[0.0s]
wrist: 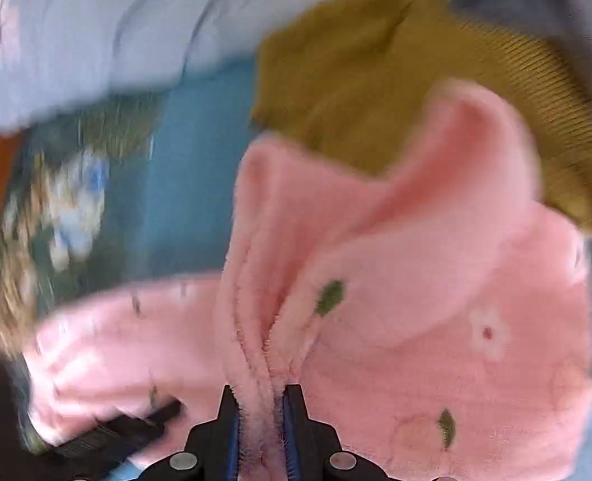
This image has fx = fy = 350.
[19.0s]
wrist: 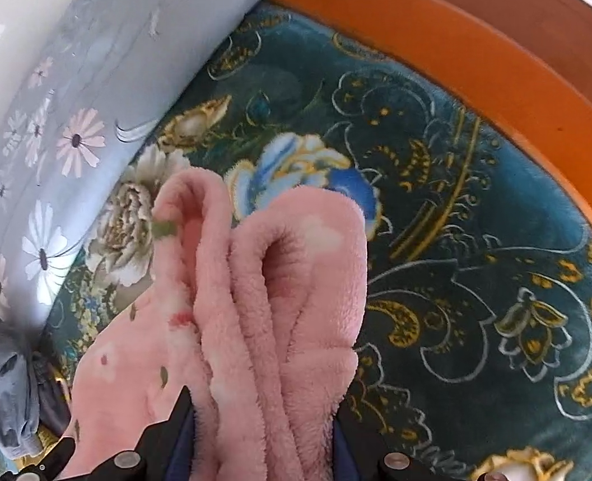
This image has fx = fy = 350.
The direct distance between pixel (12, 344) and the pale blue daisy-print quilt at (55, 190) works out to 30.5 cm.
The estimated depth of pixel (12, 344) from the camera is 46.1 cm.
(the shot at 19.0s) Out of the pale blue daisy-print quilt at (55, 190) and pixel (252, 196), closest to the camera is pixel (252, 196).
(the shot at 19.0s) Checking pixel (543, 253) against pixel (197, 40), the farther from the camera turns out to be pixel (197, 40).
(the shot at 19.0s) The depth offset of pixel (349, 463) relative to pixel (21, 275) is -47.8 cm.
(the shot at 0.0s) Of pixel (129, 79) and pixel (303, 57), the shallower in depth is pixel (303, 57).
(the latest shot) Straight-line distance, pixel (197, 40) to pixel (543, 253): 52.7 cm.
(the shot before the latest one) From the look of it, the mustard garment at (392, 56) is 28.6 cm from the camera.
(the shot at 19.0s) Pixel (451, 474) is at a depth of 25.8 cm.
